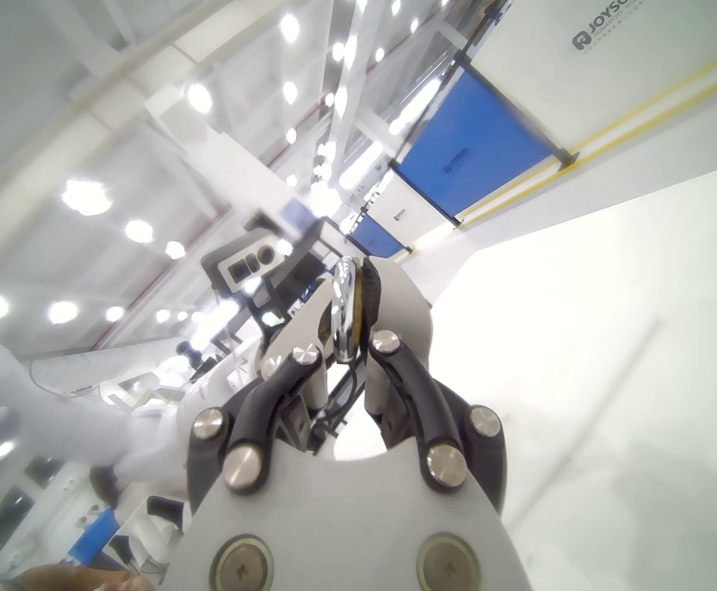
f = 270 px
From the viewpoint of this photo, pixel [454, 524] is 2in away.
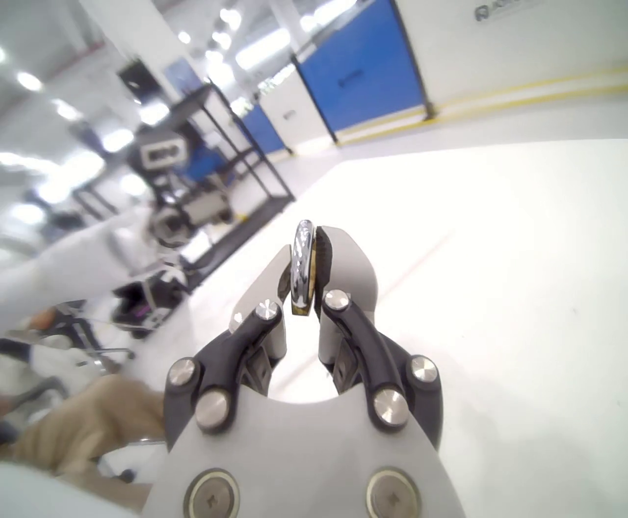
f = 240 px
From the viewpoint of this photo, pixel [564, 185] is 10in away.
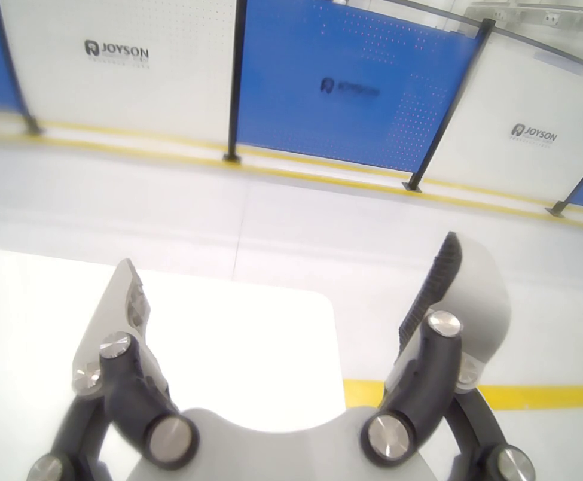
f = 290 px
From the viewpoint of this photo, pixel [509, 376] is 47in away.
